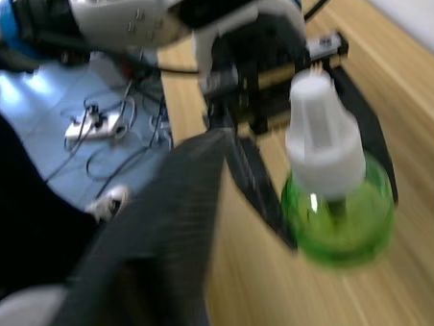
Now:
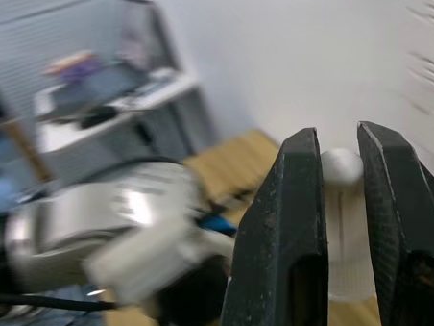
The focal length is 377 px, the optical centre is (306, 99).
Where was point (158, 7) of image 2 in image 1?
out of view
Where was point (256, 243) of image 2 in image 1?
on the gripper
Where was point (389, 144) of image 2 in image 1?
on the gripper
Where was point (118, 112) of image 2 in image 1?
out of view
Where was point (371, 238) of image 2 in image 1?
on the gripper
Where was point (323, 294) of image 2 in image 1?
on the gripper
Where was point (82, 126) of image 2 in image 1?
out of view
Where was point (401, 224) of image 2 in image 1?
on the gripper
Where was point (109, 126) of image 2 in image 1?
out of view
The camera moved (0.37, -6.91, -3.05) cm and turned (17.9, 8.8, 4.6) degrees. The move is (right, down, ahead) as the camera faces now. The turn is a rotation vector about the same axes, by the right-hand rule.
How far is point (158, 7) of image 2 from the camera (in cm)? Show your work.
Match in image 1: out of view, so can't triangulate
Estimated depth ≈ 81.4 cm
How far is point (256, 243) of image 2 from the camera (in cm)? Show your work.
Match in image 1: it moves with the camera, so can't triangulate
Estimated depth ≈ 6.2 cm
